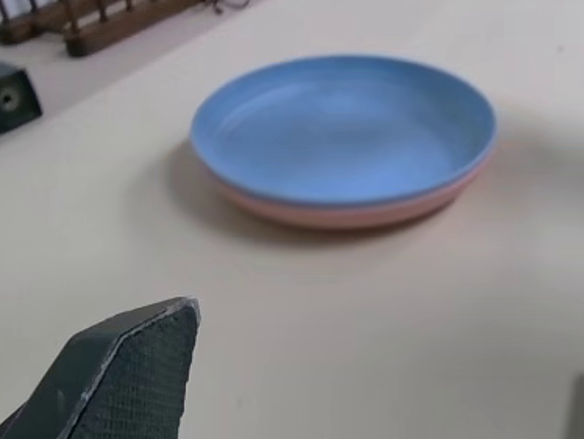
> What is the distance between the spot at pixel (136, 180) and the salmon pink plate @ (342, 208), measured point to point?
around 166 mm
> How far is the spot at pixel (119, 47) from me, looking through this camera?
around 632 mm
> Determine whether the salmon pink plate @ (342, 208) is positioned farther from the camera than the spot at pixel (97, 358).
yes
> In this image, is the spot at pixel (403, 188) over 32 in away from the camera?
no
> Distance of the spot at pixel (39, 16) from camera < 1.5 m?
yes
